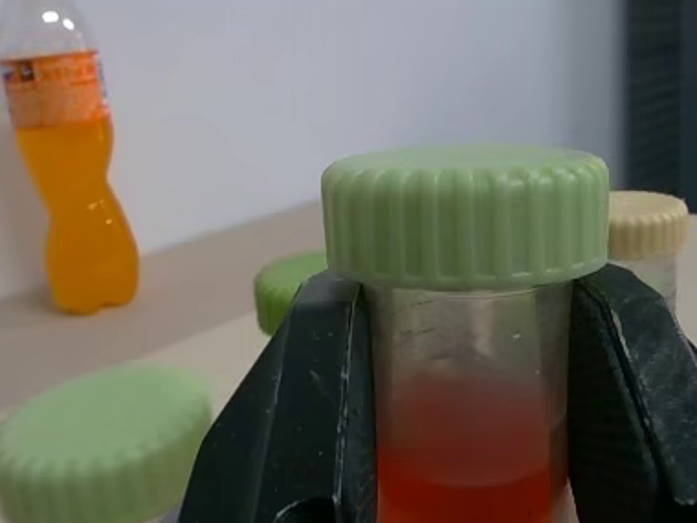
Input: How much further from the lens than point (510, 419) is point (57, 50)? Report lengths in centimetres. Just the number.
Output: 38.0
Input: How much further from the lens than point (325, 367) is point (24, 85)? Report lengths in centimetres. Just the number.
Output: 38.7
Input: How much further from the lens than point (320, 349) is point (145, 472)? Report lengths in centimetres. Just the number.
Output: 4.3
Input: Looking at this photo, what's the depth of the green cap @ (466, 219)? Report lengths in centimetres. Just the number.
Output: 7.2
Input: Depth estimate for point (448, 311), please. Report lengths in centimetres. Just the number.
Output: 7.8
